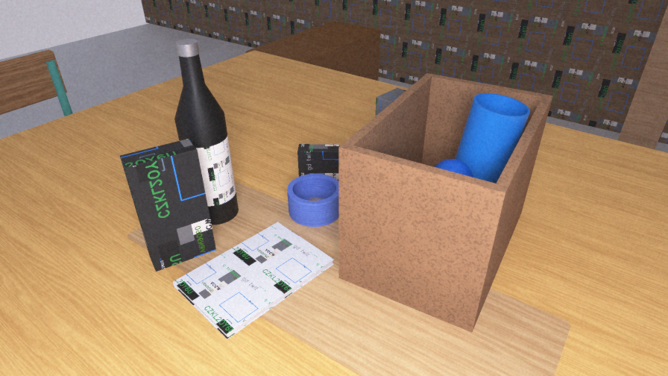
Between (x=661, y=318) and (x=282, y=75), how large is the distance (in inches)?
43.79

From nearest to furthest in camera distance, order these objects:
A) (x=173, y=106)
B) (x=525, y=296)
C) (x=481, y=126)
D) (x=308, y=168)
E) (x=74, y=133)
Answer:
(x=481, y=126)
(x=525, y=296)
(x=308, y=168)
(x=74, y=133)
(x=173, y=106)

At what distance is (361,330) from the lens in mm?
611

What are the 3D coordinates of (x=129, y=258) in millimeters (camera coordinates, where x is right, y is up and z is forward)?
(-322, -111, 731)

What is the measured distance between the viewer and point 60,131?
1103 millimetres

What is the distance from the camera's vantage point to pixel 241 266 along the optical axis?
69.7 centimetres

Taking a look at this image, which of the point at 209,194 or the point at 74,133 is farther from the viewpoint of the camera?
the point at 74,133

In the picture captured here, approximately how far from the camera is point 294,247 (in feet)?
2.406

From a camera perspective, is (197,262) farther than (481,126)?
Yes

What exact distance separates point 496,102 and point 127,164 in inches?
20.18

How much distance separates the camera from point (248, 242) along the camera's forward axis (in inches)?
29.26

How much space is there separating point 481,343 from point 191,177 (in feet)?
1.474

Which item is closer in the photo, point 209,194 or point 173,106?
point 209,194

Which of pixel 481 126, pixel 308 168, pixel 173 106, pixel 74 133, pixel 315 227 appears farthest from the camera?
pixel 173 106

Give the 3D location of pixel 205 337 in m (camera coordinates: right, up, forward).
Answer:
(-0.167, -0.194, 0.604)

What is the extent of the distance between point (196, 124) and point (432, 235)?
382 mm

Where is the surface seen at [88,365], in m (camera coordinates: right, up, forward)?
(-0.301, -0.217, 0.570)

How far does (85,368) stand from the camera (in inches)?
22.32

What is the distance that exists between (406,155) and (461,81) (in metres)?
0.146

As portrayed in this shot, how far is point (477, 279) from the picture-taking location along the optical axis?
0.559m

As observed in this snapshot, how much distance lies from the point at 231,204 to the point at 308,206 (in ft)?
0.448

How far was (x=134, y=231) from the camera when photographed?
30.89 inches

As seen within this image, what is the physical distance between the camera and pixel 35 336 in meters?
0.606
